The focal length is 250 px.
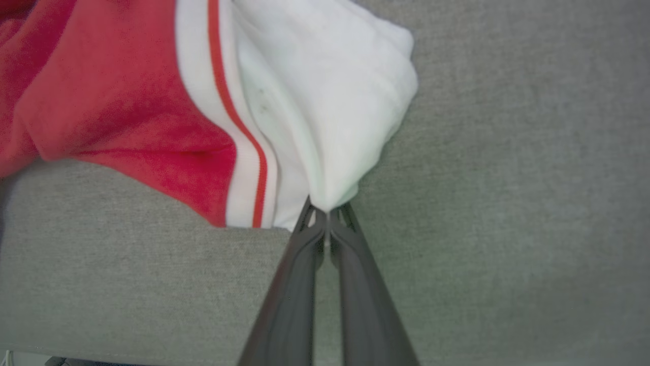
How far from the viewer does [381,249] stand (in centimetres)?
12.3

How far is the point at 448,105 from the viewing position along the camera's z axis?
0.11 metres

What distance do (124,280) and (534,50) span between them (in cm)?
23.2

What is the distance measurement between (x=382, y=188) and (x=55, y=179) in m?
0.19

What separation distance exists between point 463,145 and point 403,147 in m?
0.03

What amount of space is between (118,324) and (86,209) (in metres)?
0.07

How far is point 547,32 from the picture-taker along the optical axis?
4.01 inches

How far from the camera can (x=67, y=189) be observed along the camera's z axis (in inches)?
5.39

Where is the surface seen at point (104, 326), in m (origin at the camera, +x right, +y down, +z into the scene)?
(-0.133, 0.088, 0.142)

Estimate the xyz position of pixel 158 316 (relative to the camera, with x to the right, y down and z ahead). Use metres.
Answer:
(-0.094, 0.077, 0.137)

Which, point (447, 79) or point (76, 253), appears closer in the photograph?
point (447, 79)

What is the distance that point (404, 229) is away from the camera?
12.1cm

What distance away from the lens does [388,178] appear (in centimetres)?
12.1

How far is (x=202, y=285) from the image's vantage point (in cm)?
13.1

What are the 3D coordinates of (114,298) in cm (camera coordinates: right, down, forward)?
(-12.2, 6.9, 13.9)

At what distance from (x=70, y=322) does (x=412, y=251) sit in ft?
0.69

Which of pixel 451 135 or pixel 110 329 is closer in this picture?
pixel 451 135

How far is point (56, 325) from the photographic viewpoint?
146mm

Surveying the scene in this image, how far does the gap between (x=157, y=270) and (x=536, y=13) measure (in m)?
0.23

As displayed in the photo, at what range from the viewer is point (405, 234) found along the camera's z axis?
0.398 ft
